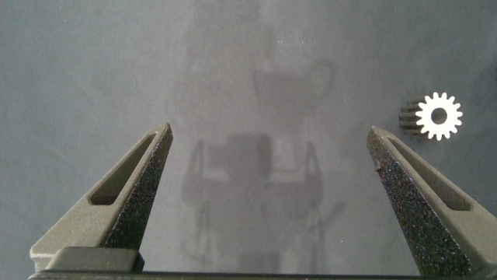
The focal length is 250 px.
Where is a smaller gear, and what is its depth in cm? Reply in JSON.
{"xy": [430, 117], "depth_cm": 22.1}
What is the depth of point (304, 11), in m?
0.242
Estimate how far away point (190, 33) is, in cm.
24.1
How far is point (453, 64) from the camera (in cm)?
24.5
